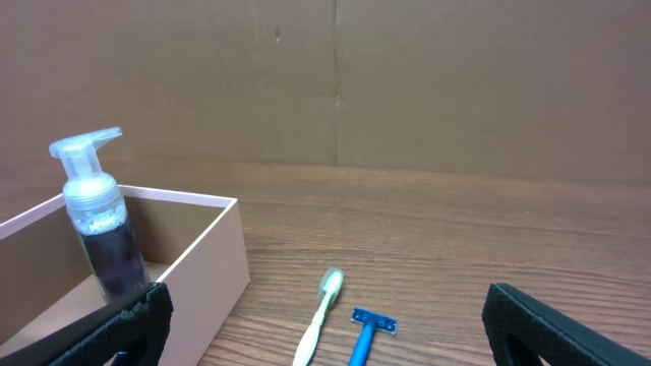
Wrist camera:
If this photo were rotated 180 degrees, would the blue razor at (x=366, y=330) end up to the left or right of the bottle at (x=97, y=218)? left
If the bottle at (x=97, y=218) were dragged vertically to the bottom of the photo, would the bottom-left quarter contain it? yes
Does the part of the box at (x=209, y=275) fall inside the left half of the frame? yes
